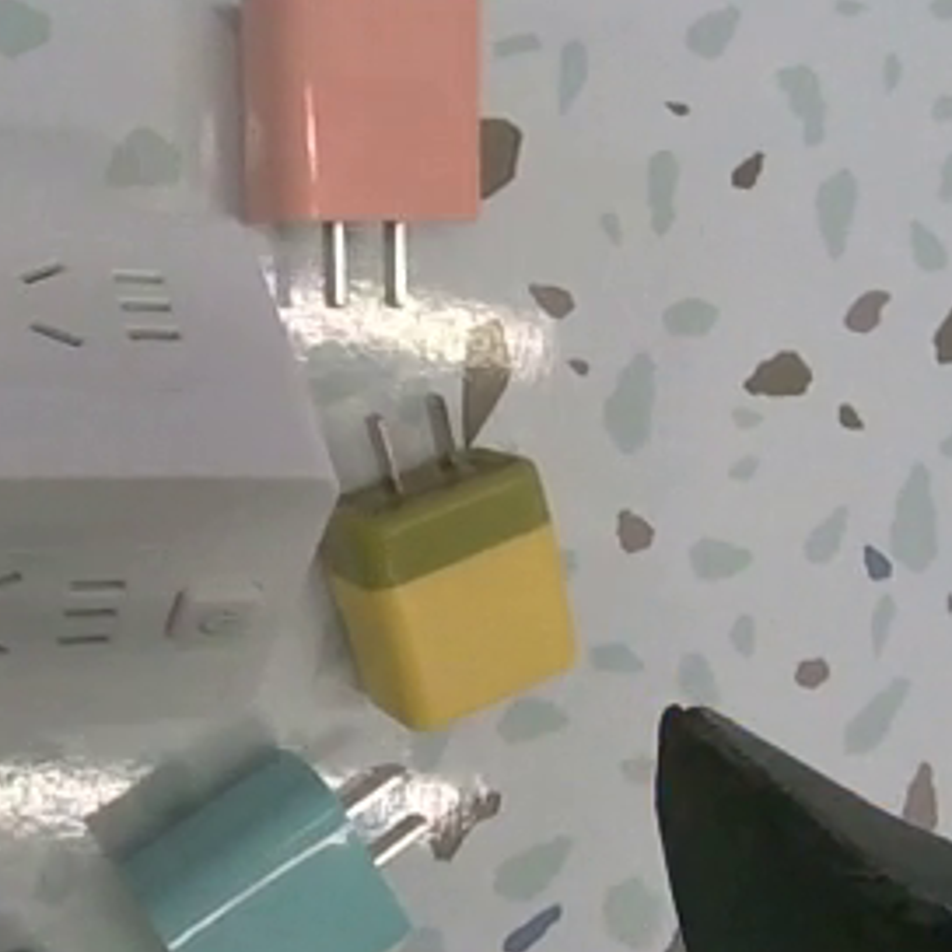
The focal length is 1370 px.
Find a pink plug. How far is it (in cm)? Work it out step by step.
Location: (362, 106)
Edge pixels: (243, 141), (477, 141)
Size in the image = 477 - 243 = 234 px
Actual size ≈ 4.3 cm
Depth = focal length · actual size / size in the image = 1370 · 4.3 / 234 = 25.2 cm
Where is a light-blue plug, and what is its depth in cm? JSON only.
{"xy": [267, 894], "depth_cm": 25.5}
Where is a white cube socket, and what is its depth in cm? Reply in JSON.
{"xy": [82, 442], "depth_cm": 17.9}
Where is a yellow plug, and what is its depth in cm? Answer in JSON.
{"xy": [449, 610], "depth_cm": 26.0}
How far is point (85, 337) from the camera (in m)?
0.19
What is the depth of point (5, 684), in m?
0.20
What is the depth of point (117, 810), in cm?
26.8
